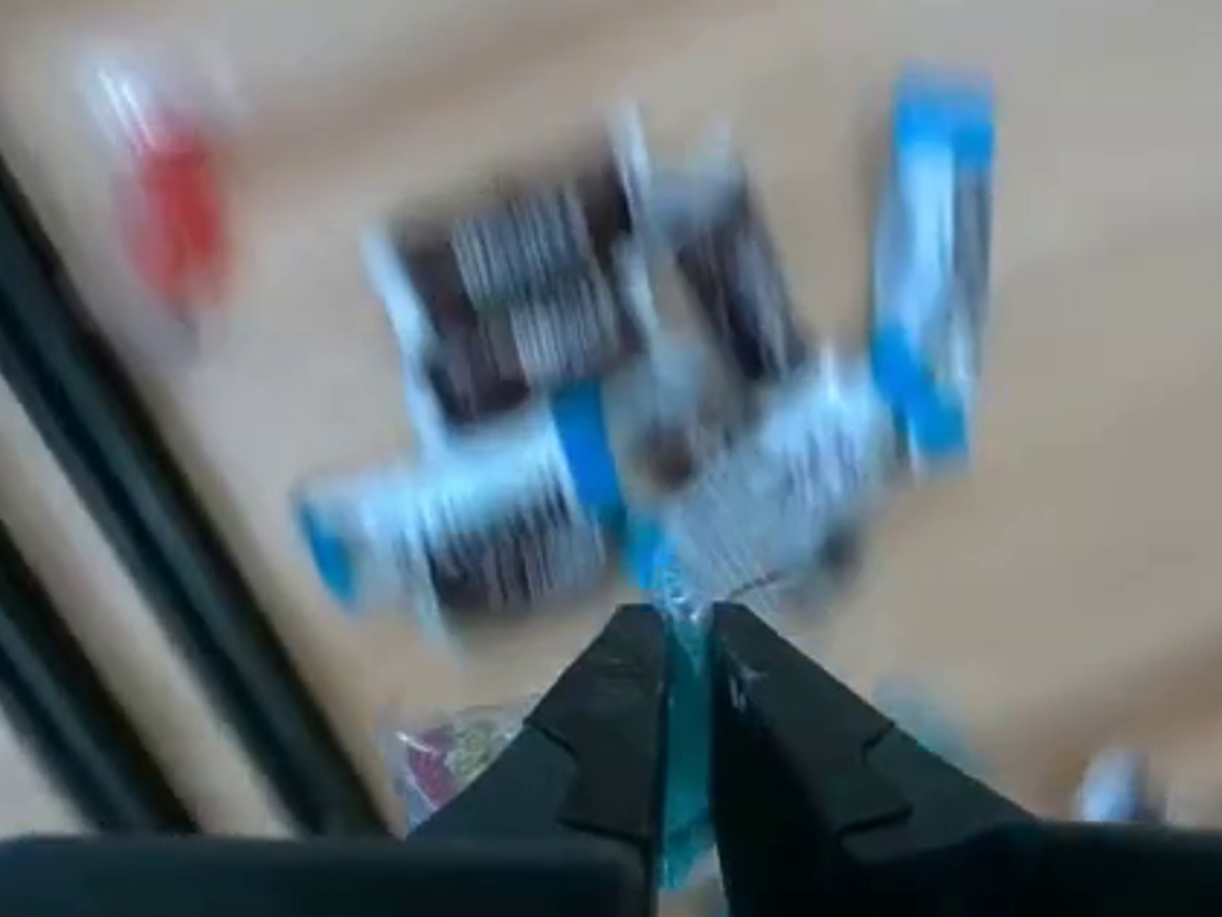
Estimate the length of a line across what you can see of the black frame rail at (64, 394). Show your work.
Real size ≈ 2.6 cm
Endpoints: (29, 417), (117, 361)
Size in pixels = √((117 − 29)² + (417 − 361)²) = 104 px
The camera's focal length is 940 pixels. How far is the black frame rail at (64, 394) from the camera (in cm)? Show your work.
Depth = focal length × real size ÷ size in pixels = 940 × 2.6 ÷ 104 = 23.5 cm
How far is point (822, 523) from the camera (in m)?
0.27
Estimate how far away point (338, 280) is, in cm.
25.4
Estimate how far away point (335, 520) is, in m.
0.27
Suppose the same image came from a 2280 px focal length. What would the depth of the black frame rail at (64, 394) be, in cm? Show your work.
Depth = focal length × real size ÷ size in pixels = 2280 × 2.6 ÷ 104 = 57.0 cm
